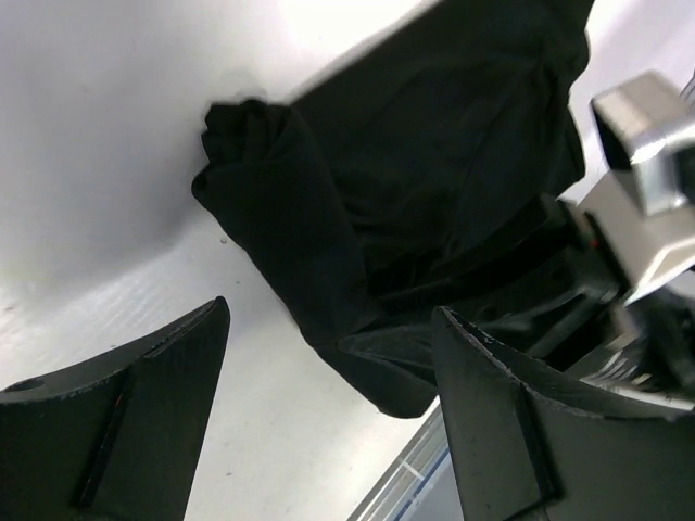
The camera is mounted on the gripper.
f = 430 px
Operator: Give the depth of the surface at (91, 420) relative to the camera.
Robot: 7.1cm
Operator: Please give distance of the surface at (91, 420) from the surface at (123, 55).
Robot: 11.8cm
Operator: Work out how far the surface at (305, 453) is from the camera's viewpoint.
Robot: 28.3cm
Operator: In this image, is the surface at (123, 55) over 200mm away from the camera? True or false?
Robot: false
